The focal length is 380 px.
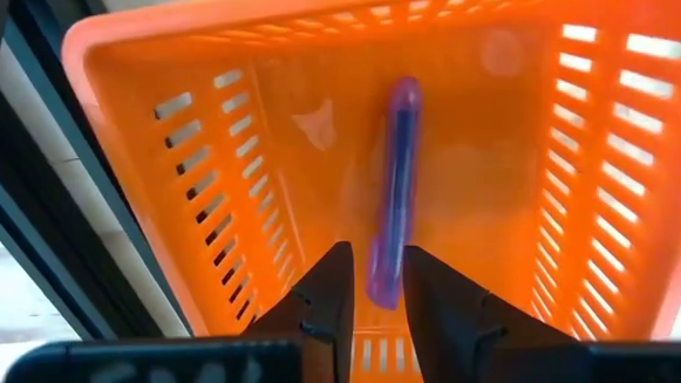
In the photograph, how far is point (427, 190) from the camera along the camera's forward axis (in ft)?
0.42

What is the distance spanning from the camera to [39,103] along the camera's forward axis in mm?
132

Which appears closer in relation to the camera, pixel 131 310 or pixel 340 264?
pixel 340 264

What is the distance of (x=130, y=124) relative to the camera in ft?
0.25

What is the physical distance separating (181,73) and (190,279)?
5.0cm

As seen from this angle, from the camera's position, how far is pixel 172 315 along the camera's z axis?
184mm

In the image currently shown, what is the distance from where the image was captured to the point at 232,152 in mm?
111

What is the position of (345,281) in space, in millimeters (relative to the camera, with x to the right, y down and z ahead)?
(1, 19, 81)

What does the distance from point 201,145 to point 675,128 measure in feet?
0.34

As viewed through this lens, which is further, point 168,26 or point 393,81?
point 393,81

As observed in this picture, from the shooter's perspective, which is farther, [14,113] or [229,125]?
[14,113]

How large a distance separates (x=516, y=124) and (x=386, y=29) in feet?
0.16

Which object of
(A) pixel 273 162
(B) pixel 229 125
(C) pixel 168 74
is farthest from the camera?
(A) pixel 273 162

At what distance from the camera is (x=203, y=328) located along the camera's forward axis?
0.10m

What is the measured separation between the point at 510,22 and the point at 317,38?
0.170 ft

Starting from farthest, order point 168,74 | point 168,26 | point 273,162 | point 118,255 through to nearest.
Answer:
1. point 118,255
2. point 273,162
3. point 168,74
4. point 168,26

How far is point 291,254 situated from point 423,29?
90 millimetres

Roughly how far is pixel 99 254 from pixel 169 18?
0.448 feet

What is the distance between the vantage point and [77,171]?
14.6 cm

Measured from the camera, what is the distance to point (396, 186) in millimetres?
120

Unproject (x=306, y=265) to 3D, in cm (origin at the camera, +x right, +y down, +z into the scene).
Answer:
(-1.4, 3.0, 15.3)

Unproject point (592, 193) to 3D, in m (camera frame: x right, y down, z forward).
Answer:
(0.067, 0.001, 0.099)

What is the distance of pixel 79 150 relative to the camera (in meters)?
0.12
